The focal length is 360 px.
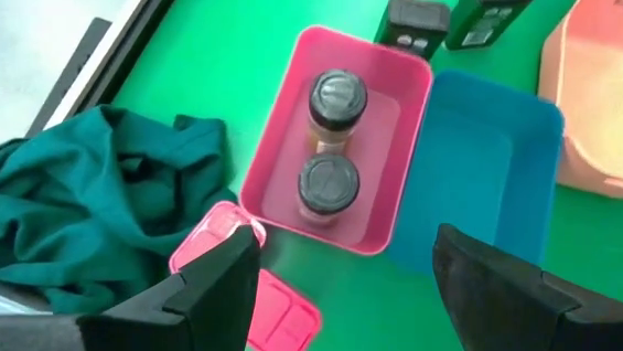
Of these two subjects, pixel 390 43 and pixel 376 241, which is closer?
pixel 376 241

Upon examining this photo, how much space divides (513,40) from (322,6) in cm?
22.8

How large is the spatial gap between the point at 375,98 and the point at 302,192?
0.594ft

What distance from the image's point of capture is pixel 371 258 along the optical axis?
0.349 meters

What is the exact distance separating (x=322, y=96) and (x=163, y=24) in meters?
0.236

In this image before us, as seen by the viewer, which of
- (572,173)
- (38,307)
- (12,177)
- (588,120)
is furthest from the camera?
(588,120)

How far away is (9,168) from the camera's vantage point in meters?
0.292

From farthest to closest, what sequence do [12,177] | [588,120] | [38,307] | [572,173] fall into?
[588,120]
[572,173]
[12,177]
[38,307]

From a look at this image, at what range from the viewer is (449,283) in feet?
0.305

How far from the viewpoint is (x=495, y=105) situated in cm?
35.0

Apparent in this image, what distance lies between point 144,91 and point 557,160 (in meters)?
0.403

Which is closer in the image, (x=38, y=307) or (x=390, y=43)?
(x=38, y=307)

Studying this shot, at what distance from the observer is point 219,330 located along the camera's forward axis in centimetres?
7.1

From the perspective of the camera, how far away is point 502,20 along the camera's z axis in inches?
14.42

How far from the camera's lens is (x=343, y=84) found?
0.892ft

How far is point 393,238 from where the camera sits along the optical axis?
13.85 inches

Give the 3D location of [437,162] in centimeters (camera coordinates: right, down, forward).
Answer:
(13.2, -1.3, 37.4)

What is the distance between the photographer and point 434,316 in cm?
33.9

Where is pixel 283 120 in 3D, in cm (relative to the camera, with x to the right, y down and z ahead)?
(-2.7, -5.4, 35.8)

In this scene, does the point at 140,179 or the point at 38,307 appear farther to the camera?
the point at 140,179

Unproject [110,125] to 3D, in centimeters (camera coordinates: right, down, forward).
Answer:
(-18.2, -4.5, 32.2)

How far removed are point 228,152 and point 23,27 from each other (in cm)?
145.7

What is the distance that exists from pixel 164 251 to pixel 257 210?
0.094 m
